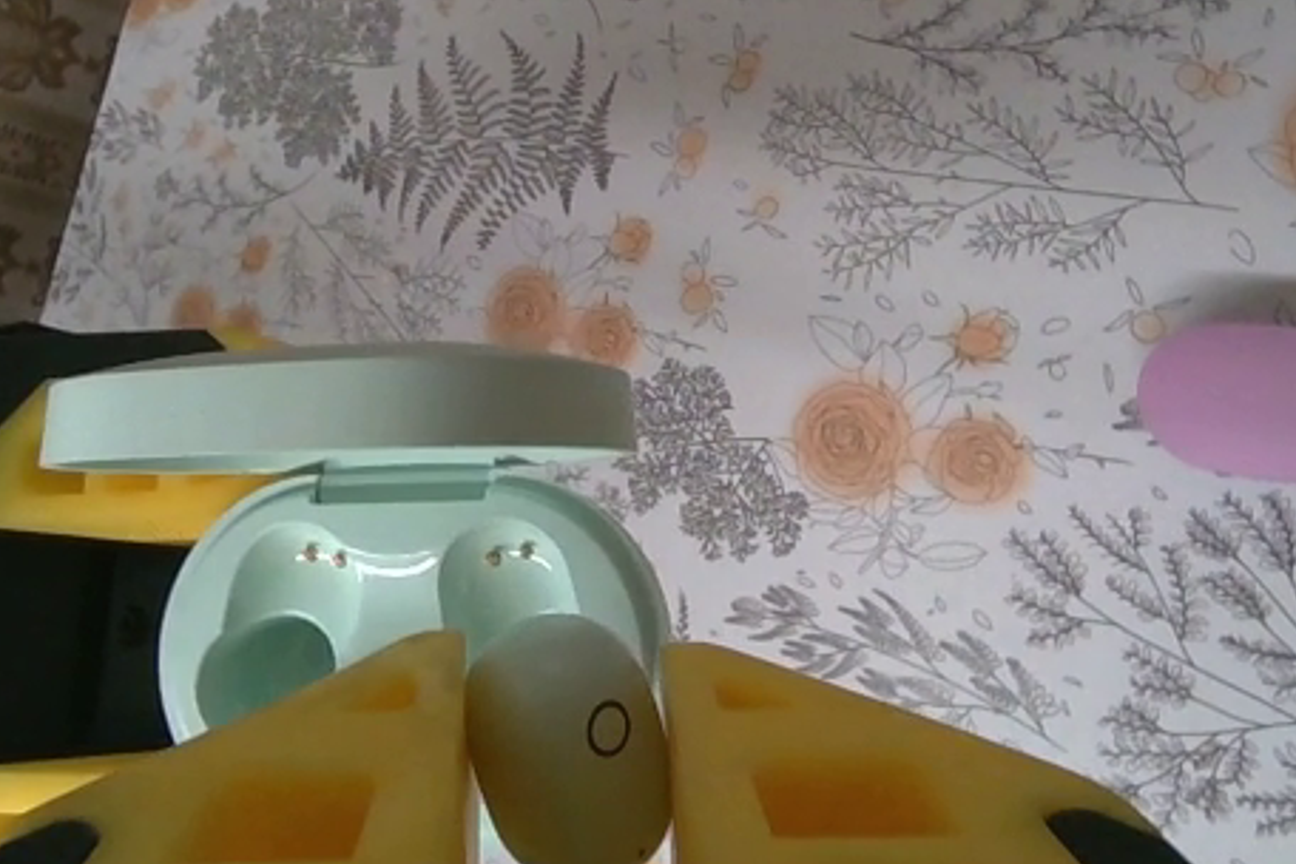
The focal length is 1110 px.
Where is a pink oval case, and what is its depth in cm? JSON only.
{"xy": [1274, 405], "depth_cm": 28.5}
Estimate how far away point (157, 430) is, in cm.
9.6
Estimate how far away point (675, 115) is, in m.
0.439
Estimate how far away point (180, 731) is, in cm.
12.5
